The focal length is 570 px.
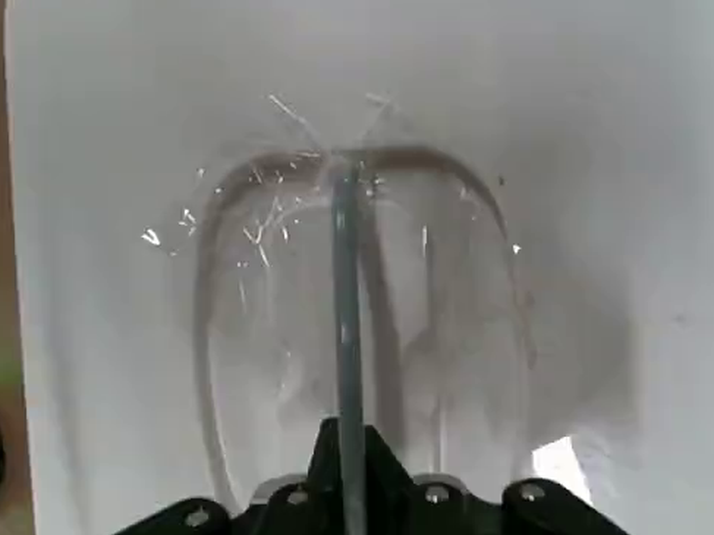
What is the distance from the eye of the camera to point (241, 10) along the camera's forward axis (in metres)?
0.173

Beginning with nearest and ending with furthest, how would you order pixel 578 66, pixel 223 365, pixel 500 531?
pixel 500 531 → pixel 578 66 → pixel 223 365

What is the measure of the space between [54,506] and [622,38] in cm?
23.2

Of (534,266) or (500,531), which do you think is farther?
(534,266)

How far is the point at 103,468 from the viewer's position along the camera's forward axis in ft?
0.643

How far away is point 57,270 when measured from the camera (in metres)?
0.190

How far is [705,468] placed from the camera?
0.529ft

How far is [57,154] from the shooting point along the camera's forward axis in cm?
18.7

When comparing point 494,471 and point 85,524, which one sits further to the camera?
point 85,524

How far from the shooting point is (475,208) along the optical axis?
6.62 inches

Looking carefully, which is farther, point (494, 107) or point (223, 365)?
point (223, 365)

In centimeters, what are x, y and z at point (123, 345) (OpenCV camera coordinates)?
(-7.7, 2.6, 19.3)

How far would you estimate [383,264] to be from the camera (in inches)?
6.81

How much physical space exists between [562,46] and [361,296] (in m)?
0.094

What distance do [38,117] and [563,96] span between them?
164 mm

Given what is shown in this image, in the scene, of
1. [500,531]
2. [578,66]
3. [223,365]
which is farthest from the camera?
[223,365]

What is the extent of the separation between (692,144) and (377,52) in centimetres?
9.7

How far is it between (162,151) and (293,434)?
0.100m

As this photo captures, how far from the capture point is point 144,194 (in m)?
0.189

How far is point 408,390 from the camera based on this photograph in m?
0.176

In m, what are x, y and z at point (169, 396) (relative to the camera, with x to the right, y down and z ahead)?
(-0.061, 0.042, 0.192)

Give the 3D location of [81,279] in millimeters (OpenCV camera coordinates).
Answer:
(-90, 4, 191)

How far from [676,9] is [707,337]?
0.097 m
